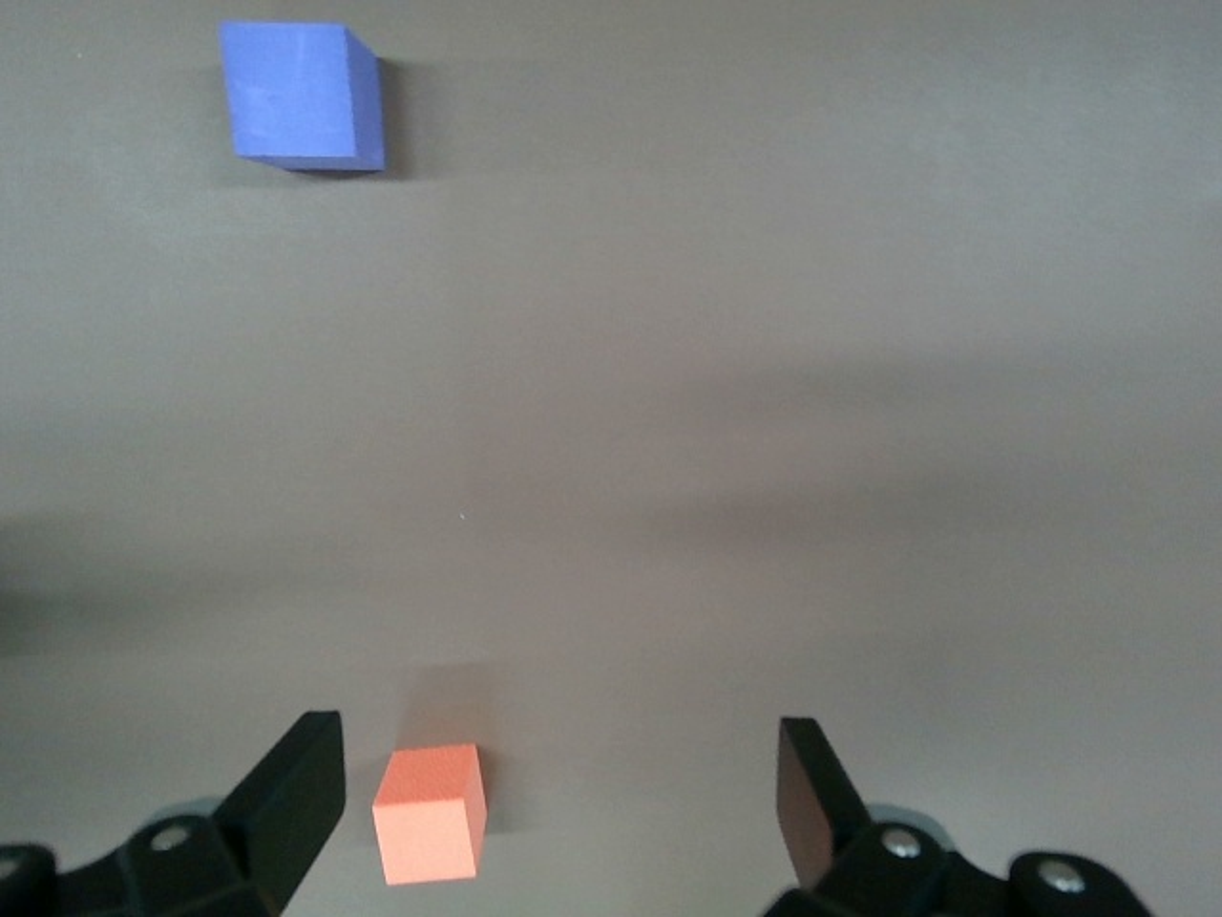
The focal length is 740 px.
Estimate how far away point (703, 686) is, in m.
0.53
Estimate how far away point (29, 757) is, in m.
0.52
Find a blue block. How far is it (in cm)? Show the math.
Location: (302, 90)
Opposite edges: (228, 96), (379, 96)
Span in the image = 379 − 228 = 151 px
Physical span ≈ 7.5 cm
Distance from the camera = focal length × physical span / span in the image = 740 × 7.5 / 151 = 36.8 cm
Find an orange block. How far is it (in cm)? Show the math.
Location: (430, 810)
Opposite edges: (375, 819), (486, 809)
Span in the image = √((486 − 375)² + (819 − 809)²) = 111 px
Physical span ≈ 7.6 cm
Distance from the camera = focal length × physical span / span in the image = 740 × 7.6 / 111 = 50.7 cm
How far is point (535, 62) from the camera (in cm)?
41.8
